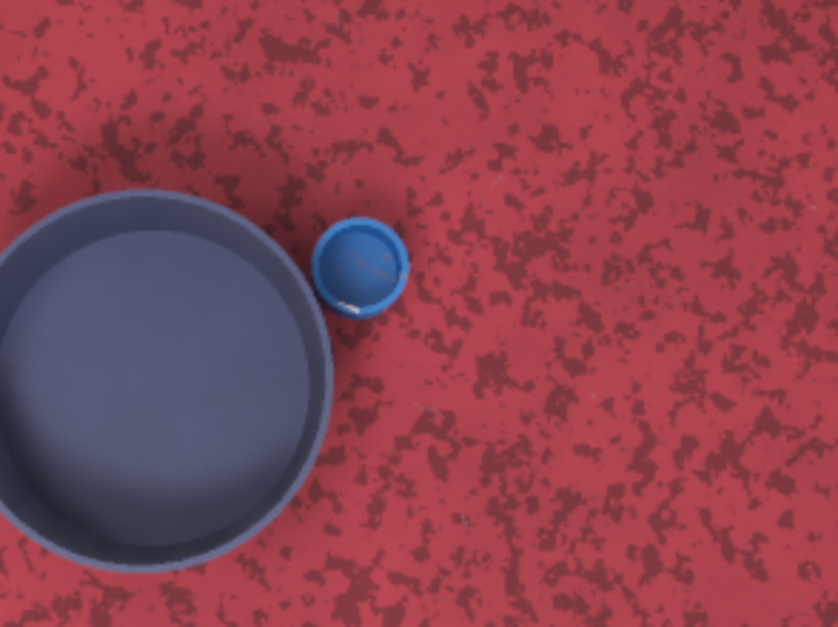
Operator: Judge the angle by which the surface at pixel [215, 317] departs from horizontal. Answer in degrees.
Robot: 0
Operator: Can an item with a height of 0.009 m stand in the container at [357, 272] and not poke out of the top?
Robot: Yes
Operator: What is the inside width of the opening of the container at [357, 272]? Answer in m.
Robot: 0.026
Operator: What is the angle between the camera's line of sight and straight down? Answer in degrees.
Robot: 7
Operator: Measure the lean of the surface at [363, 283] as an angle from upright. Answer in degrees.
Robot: 90
